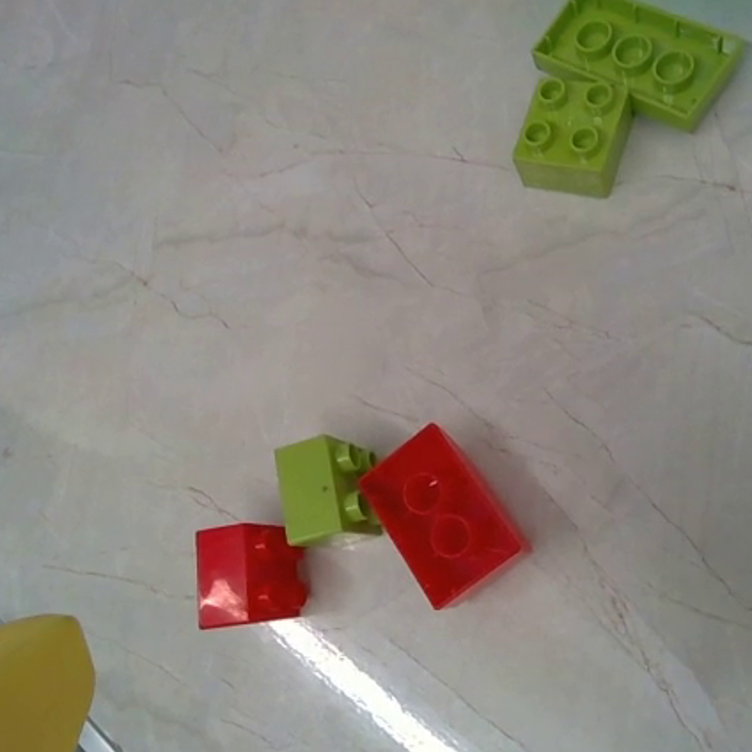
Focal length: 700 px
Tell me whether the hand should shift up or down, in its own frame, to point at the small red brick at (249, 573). Down
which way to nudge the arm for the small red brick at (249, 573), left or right Left
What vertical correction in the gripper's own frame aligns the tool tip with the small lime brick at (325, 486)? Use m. Down: 0.051 metres
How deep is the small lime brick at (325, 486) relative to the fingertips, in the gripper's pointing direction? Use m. About 0.112 metres
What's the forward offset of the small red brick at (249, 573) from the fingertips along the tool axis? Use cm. About 10.3 centimetres
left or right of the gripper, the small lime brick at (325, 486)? Left
